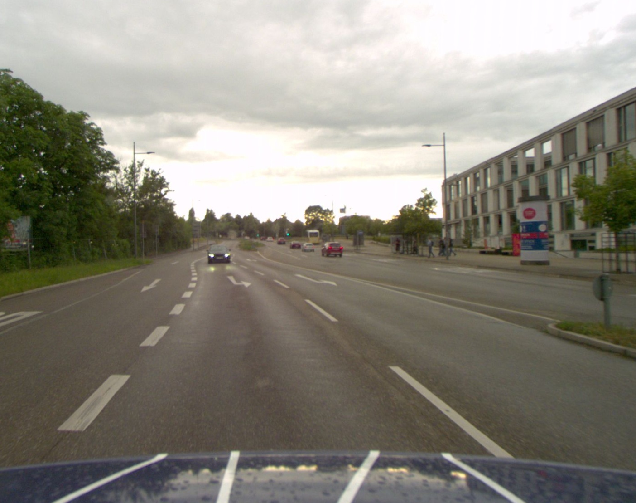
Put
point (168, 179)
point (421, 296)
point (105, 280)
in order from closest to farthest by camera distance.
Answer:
point (421, 296) < point (105, 280) < point (168, 179)

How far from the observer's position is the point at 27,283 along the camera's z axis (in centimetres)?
1361

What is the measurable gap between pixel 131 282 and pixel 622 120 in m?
48.2

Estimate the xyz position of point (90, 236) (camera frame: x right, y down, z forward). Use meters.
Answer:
(-19.61, -1.27, 32.14)

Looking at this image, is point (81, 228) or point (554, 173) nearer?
point (81, 228)

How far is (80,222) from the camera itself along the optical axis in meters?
28.8

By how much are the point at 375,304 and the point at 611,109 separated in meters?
46.3

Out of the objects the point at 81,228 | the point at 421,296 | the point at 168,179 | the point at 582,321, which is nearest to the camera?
the point at 582,321

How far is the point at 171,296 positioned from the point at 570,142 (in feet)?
176

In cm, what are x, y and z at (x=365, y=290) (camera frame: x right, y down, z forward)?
(139, 130, 1448)

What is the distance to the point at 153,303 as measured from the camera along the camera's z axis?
446 inches

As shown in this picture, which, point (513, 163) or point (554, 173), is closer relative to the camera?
point (554, 173)

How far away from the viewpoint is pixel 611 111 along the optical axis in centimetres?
4640

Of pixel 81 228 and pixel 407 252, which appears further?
pixel 407 252

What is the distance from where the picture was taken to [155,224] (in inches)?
1952

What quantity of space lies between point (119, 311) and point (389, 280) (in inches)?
457

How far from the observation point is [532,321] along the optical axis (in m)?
9.67

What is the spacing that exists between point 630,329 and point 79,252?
32185mm

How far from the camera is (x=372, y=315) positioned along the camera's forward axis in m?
9.39

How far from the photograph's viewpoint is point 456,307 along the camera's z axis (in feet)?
36.7

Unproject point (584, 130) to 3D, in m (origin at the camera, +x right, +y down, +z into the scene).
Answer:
(27.25, -12.87, 50.50)

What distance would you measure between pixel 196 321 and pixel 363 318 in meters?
3.58

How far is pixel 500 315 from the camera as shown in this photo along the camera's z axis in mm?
10186
